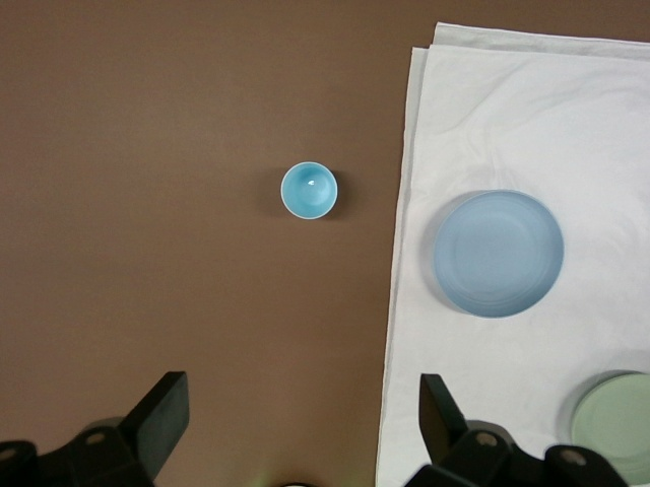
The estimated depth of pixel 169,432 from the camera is 13.4 cm.
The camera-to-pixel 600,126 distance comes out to 57.8 cm.
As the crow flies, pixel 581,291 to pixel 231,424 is 61.9 cm.
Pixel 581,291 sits 62.0 cm from the camera.
